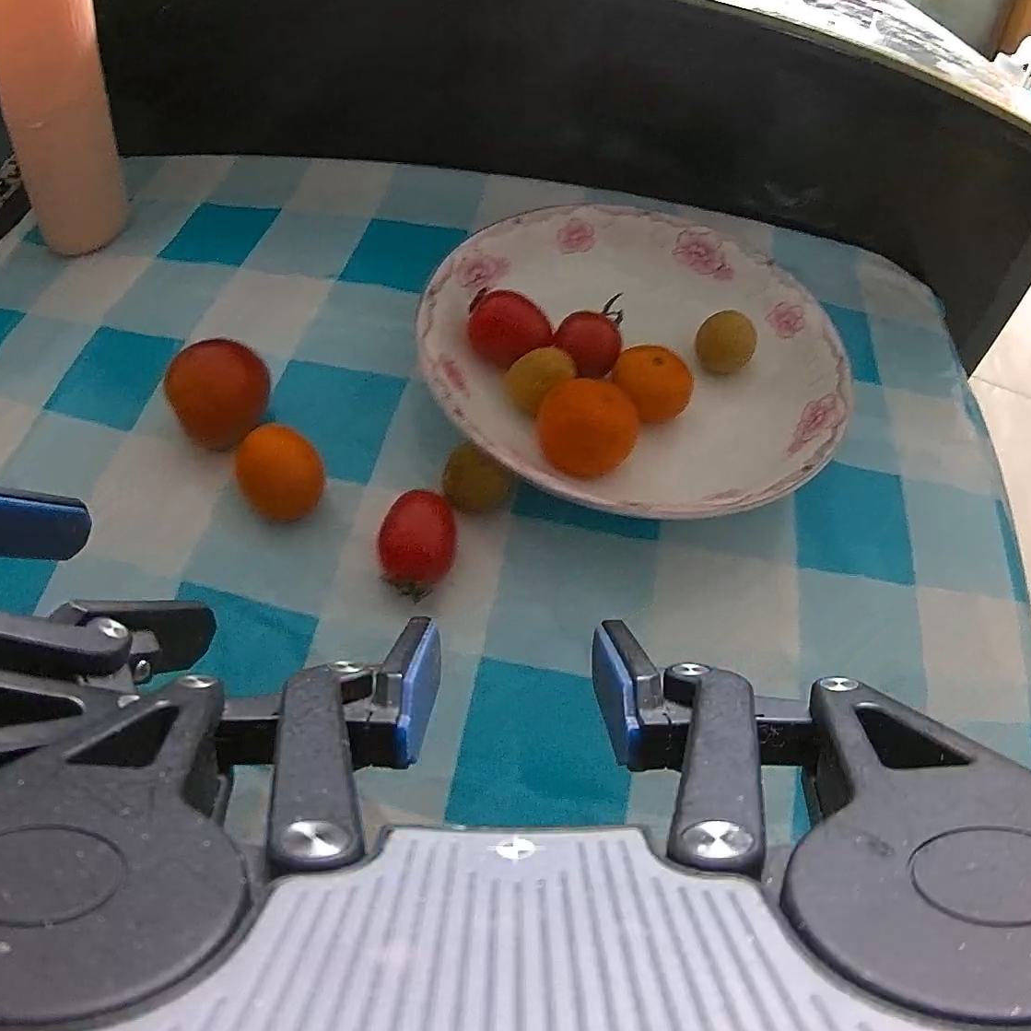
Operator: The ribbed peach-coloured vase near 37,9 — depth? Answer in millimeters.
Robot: The estimated depth of the ribbed peach-coloured vase near 37,9 from the camera is 208 mm.
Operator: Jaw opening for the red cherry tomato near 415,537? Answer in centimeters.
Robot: In reality, the red cherry tomato near 415,537 is 2.7 cm wide.
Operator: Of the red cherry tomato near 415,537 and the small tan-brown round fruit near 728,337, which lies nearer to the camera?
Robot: Between the small tan-brown round fruit near 728,337 and the red cherry tomato near 415,537, the nearer to the camera turns out to be the red cherry tomato.
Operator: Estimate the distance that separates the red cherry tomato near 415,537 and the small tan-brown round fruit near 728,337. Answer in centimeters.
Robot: The real-world distance between the red cherry tomato near 415,537 and the small tan-brown round fruit near 728,337 is approximately 16.1 cm.
